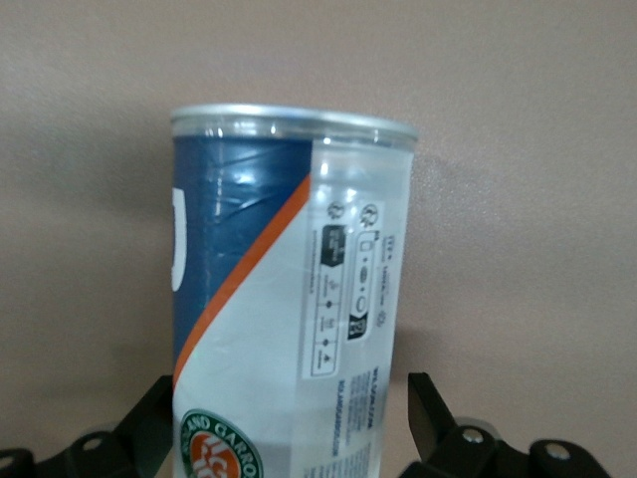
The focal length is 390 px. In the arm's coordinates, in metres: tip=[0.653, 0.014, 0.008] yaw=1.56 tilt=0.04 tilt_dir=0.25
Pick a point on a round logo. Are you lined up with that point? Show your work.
Round logo: at (215, 448)
Where the gripper would land: (296, 369)
Offset right in the picture: about -0.019 m
Offset up in the picture: about 0.013 m, after correcting for the viewing angle (in raw pixels, the point is below the landing spot)
Picture right, in the arm's axes = (cos(yaw), sin(yaw)) = (cos(1.56), sin(1.56)) = (0.011, 1.000)
Picture up, in the arm's axes = (-sin(yaw), cos(yaw)) = (-1.000, 0.011)
Move = offset right * picture right + offset up * picture up = -0.019 * (0.011, 1.000) + 0.013 * (-1.000, 0.011) = (-0.013, -0.019) m
Target = tip + move = (0.653, 0.014) + (-0.013, -0.019) = (0.640, -0.005) m
Length of the move = sqrt((-0.013)^2 + (-0.019)^2) = 0.023 m
Lined up (within 0.02 m)? 0.023 >= 0.02, so no
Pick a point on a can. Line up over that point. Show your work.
Can: at (291, 196)
Where the gripper would land: (296, 369)
Offset right in the picture: about 0.003 m
Offset up in the picture: about 0.080 m
Picture right, in the arm's axes = (cos(yaw), sin(yaw)) = (cos(1.56), sin(1.56)) = (0.011, 1.000)
Picture up, in the arm's axes = (-sin(yaw), cos(yaw)) = (-1.000, 0.011)
Move = offset right * picture right + offset up * picture up = 0.003 * (0.011, 1.000) + 0.080 * (-1.000, 0.011) = (-0.080, 0.004) m
Target = tip + move = (0.653, 0.014) + (-0.080, 0.004) = (0.573, 0.018) m
Length of the move = sqrt((-0.080)^2 + 0.004^2) = 0.080 m
Lined up before moving (within 0.02 m)? 0.080 >= 0.02, so no
